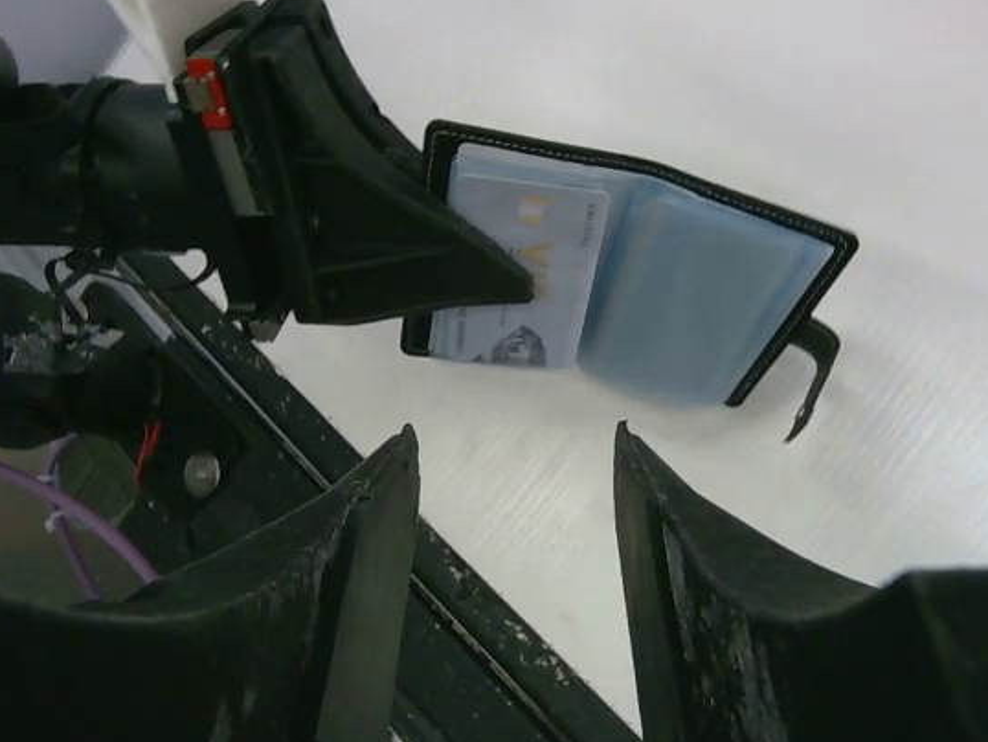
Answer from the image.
### Which side of the card holder at column 713, row 278 would you tap to send it toward the middle of the picture, right or left?
Right.

### Someone sees this photo directly on a screen. Which half, right or left, should they look at to find the part of the card holder at column 713, row 278?
Right.

